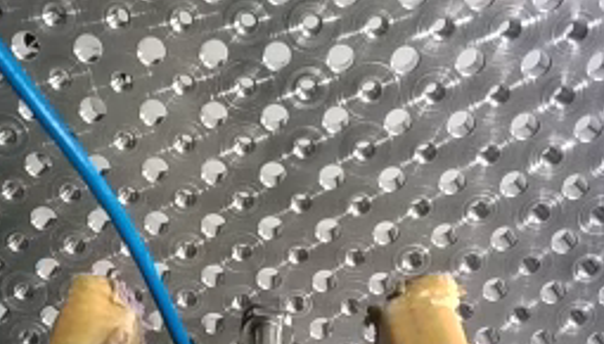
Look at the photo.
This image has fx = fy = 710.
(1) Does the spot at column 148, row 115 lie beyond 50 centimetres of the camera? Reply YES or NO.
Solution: NO
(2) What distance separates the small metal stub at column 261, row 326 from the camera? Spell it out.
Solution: twenty-five centimetres
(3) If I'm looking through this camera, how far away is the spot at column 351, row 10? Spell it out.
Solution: twenty-two centimetres
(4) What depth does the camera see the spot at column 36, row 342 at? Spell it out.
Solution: twenty-six centimetres
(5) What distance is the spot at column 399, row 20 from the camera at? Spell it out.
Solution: twenty-two centimetres
